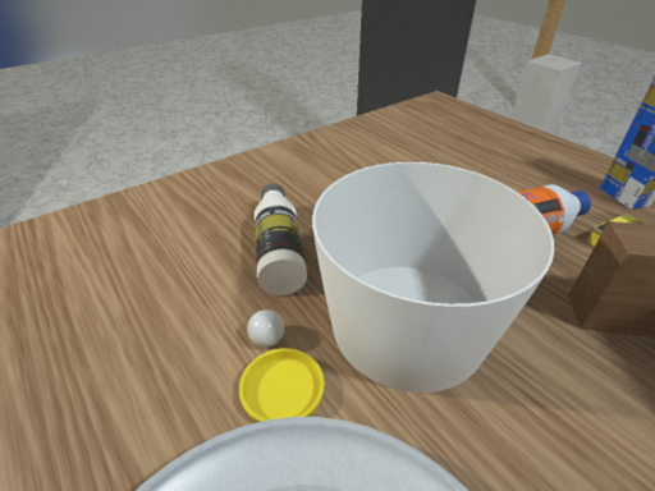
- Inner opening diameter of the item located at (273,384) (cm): 6.3
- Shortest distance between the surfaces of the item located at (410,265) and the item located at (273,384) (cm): 2.6
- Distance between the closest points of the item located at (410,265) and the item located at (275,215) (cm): 3.0
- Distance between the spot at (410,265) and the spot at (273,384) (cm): 19.3
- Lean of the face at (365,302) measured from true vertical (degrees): 6
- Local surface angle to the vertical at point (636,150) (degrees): 0
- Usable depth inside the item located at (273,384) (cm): 0.9
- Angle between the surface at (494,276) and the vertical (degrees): 8
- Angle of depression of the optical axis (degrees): 40
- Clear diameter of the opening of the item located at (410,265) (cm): 17.5
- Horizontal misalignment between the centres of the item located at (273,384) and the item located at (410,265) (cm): 13.6
